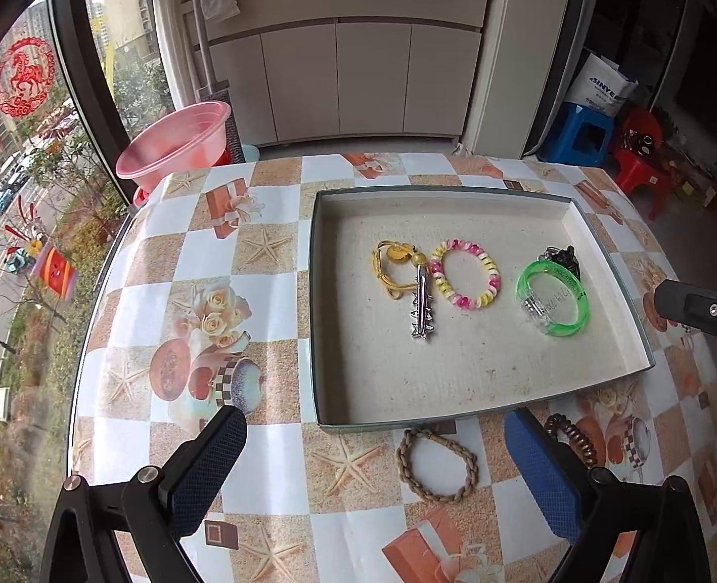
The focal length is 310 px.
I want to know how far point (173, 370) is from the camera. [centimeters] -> Approximately 21.6 centimeters.
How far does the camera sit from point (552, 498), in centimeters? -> Approximately 5.9 centimeters.
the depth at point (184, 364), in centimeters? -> Approximately 22.0 centimeters.
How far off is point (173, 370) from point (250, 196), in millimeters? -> Approximately 210 millimeters.
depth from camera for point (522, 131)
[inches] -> Approximately 45.2 inches.
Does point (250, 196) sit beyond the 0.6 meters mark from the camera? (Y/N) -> N.
